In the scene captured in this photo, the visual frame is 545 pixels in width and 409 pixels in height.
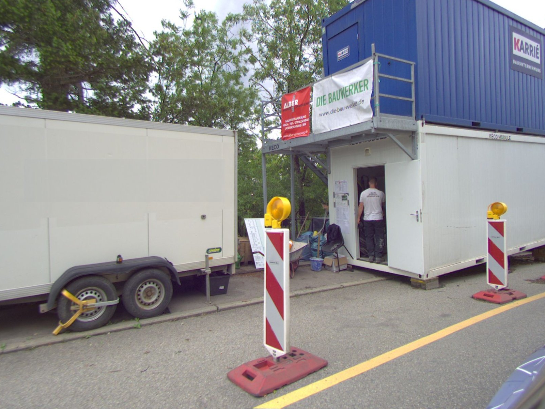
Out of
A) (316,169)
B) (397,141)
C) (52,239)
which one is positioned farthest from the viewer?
(316,169)

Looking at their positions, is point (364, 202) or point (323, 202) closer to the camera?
point (364, 202)

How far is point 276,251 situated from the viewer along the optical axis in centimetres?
681

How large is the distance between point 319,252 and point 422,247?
7.71ft

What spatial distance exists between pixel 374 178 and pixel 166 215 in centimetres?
456

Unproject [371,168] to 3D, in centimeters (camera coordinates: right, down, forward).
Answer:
(256, -89, 893)

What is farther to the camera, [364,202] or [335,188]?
[335,188]

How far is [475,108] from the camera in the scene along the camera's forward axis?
7278 millimetres

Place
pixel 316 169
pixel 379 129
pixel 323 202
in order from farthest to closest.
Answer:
pixel 316 169 → pixel 323 202 → pixel 379 129

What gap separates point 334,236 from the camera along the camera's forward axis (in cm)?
769

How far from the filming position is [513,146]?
8213mm

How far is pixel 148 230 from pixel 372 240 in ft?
15.6

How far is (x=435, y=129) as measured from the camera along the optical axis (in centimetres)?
646

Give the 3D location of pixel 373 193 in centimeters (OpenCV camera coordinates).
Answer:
(211, -22, 719)

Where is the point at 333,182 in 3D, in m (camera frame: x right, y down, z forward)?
(1.45, -0.51, 8.19)

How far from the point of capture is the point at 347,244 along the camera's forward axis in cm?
794

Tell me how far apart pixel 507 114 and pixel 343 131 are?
4508 millimetres

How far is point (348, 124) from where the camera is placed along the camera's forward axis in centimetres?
615

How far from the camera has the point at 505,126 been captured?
796cm

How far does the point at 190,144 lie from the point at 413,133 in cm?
396

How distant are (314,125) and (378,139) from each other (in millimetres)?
1365

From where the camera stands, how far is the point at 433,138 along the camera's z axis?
6.49 m

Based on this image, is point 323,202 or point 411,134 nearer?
point 411,134
